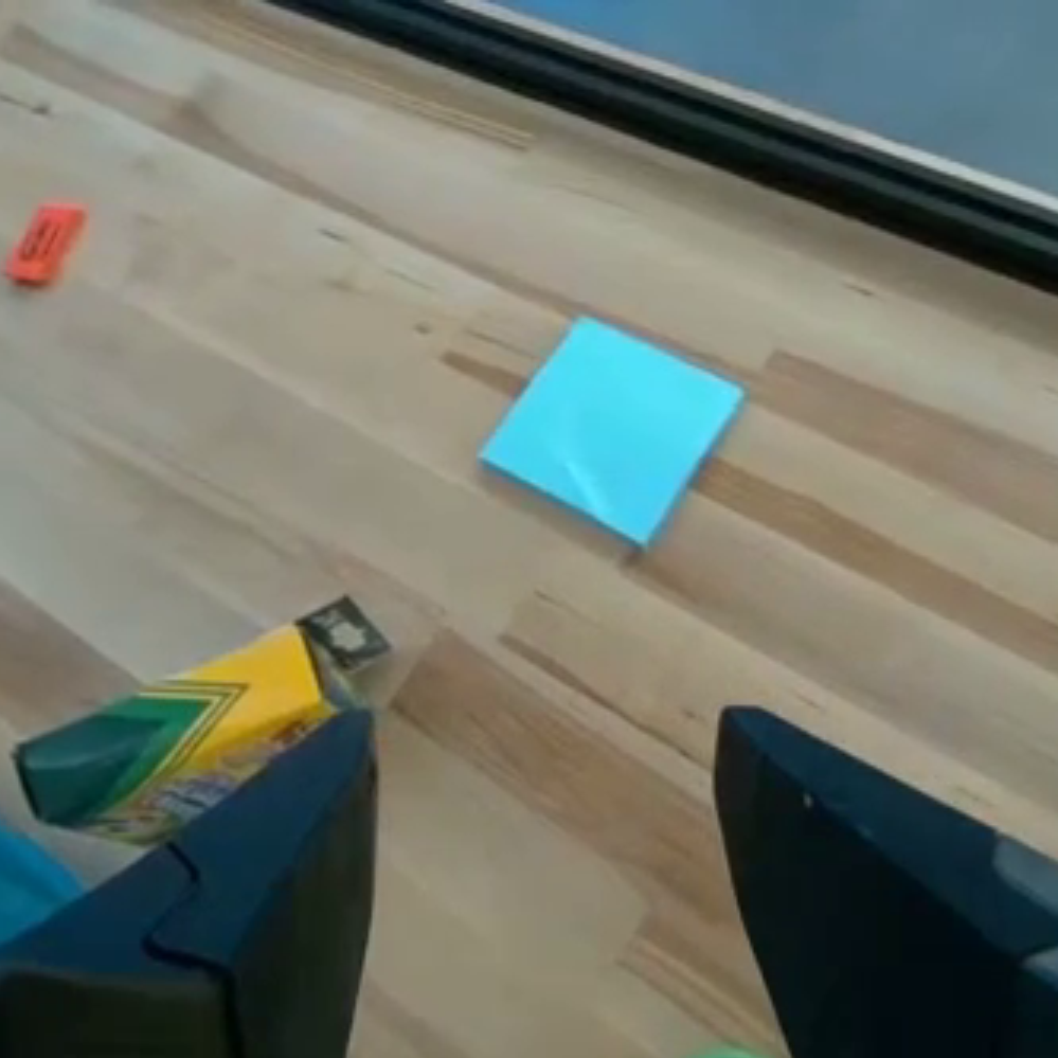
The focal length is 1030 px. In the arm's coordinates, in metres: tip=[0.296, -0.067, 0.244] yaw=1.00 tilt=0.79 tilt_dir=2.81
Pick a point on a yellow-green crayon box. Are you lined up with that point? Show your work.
Yellow-green crayon box: at (198, 729)
Where the gripper would land if lowered straight down: (673, 932)
Error right in the image ~ -0.137 m
Error up in the image ~ 0.055 m
Image right, in the arm's axes = (cos(yaw), sin(yaw)) = (cos(1.00), sin(1.00)) = (0.540, 0.841)
Image up, in the arm's axes = (-sin(yaw), cos(yaw)) = (-0.841, 0.540)
Move = error right * image right + error up * image up = -0.137 * (0.540, 0.841) + 0.055 * (-0.841, 0.540) = (-0.120, -0.086) m
Goal = tip + move = (0.296, -0.067) + (-0.120, -0.086) = (0.176, -0.153) m
Distance to move = sqrt((-0.120)**2 + (-0.086)**2) = 0.148 m
Lined up (within 0.02 m)? 0.148 >= 0.02, so no
